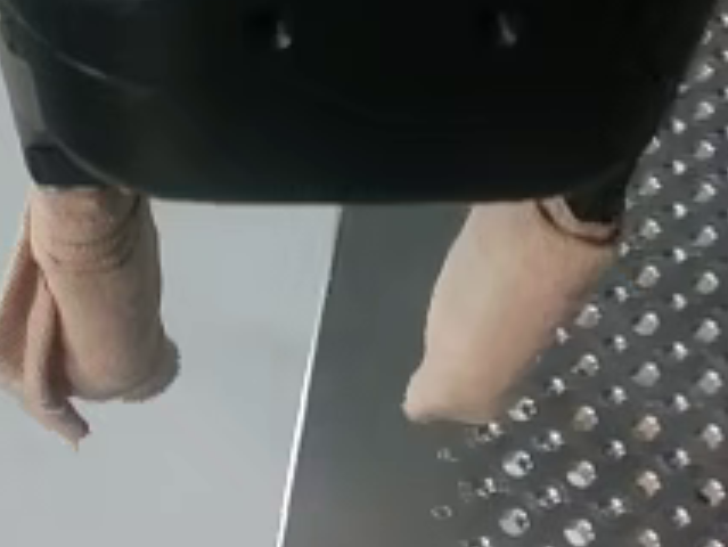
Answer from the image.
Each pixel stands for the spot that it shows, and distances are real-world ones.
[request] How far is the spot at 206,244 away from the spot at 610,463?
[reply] 16.8 cm
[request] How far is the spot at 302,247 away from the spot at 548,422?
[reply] 11.3 cm
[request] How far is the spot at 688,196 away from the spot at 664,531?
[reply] 13.5 cm
